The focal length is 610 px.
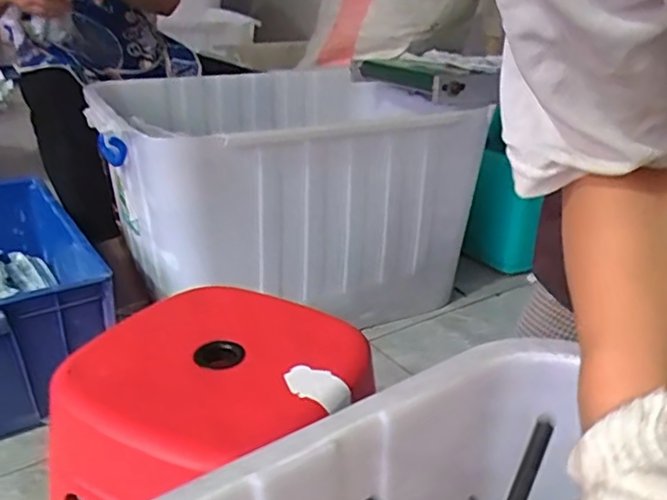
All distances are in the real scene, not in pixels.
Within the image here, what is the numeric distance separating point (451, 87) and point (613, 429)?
0.92 metres

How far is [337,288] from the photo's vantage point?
3.617 ft

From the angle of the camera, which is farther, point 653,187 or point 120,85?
point 120,85

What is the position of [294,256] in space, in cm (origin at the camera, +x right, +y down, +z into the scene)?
(-6.6, 1.1, 103.7)

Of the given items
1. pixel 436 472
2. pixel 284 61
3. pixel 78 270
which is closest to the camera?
pixel 436 472

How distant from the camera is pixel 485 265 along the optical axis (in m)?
1.43

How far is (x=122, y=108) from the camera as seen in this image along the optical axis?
1.24 meters

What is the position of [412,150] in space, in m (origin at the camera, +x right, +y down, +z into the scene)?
(0.137, -0.171, 1.058)

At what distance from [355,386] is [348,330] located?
78 millimetres

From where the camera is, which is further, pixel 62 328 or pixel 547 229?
pixel 62 328

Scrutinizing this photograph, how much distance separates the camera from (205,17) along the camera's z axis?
6.658 feet

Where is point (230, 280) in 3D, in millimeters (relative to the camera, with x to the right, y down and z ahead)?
(-172, 50, 1030)

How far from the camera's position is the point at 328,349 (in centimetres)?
58.6

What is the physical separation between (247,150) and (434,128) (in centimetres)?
35.1

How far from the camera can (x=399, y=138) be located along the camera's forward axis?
104.1cm

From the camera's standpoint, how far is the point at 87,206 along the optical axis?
4.396 feet

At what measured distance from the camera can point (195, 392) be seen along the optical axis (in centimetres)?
52.9

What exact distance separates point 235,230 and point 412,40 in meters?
0.80

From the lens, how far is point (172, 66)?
1.43 meters

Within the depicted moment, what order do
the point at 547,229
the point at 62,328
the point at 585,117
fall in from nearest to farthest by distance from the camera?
1. the point at 585,117
2. the point at 547,229
3. the point at 62,328

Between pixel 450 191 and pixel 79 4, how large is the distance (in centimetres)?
76.1

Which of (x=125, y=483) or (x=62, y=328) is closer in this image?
(x=125, y=483)

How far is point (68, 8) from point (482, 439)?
1.07 m
